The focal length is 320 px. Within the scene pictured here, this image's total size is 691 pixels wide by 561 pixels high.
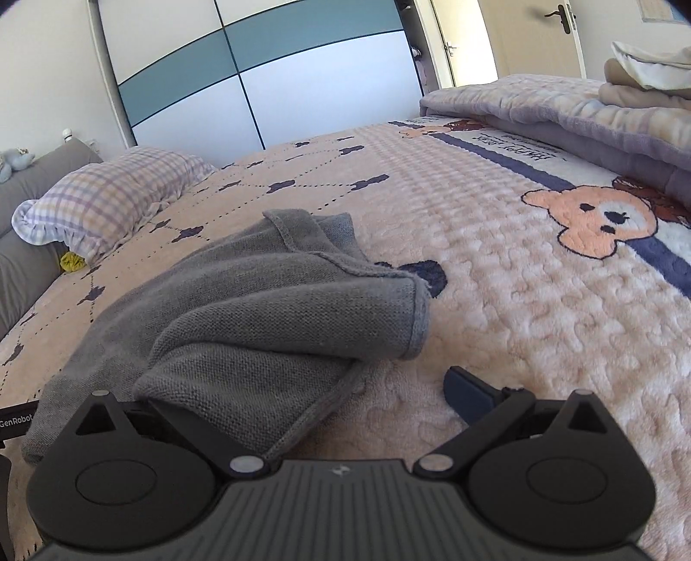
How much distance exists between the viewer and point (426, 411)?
0.414 feet

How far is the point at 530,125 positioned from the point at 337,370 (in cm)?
53.5

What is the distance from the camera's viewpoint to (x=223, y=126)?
1.451m

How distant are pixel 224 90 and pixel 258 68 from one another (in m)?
0.209

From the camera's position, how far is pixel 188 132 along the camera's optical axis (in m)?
1.453

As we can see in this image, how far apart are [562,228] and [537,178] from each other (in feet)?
0.420

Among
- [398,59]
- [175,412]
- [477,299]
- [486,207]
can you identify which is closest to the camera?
[175,412]

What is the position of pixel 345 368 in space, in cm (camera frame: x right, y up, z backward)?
(0.2, -2.8, -11.4)

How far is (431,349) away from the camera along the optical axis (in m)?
0.155

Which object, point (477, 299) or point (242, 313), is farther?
point (477, 299)

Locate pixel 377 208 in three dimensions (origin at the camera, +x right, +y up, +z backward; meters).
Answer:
(0.040, 0.091, -0.340)

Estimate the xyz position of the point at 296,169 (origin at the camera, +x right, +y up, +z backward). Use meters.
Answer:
(-0.099, 0.272, -0.673)

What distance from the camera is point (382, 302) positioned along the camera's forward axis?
0.357ft

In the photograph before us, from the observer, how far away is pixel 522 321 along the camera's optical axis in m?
0.149

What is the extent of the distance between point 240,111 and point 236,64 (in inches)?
10.38

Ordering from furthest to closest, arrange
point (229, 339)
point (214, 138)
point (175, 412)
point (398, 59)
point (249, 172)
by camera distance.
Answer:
point (214, 138), point (398, 59), point (249, 172), point (229, 339), point (175, 412)

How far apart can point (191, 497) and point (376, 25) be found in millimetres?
1784

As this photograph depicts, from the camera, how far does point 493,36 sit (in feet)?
5.338

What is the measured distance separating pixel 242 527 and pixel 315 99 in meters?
1.692

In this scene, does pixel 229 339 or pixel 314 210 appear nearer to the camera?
pixel 229 339

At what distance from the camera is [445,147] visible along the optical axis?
509mm

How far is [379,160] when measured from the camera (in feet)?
1.785

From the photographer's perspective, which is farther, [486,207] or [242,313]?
[486,207]
